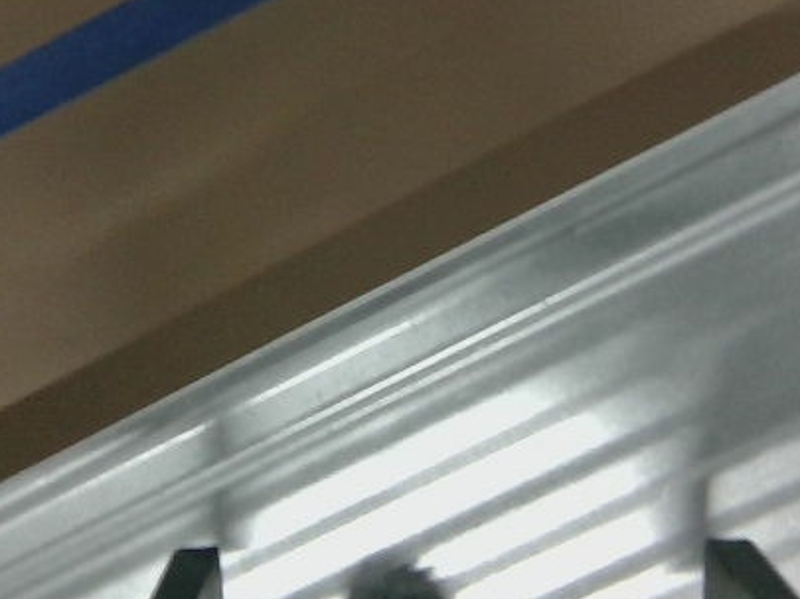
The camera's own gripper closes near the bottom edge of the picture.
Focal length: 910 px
the ribbed metal tray at [749, 335] left/right from fingers (cm; count right as positive) ... 4.7
Up/down to aim the gripper at the ribbed metal tray at [749, 335] (camera frame) ... up
